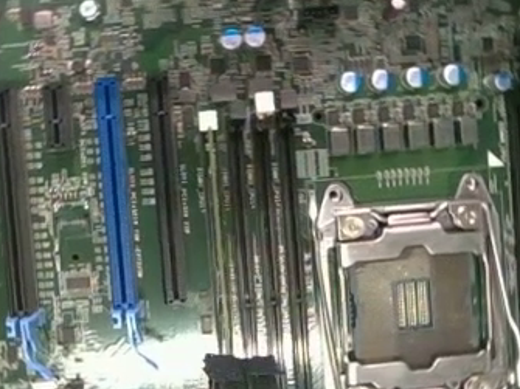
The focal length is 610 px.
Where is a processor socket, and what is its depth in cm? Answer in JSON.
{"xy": [421, 335], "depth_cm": 24.8}
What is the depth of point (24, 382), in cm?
24.9
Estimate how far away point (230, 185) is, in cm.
24.7
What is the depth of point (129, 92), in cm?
24.7
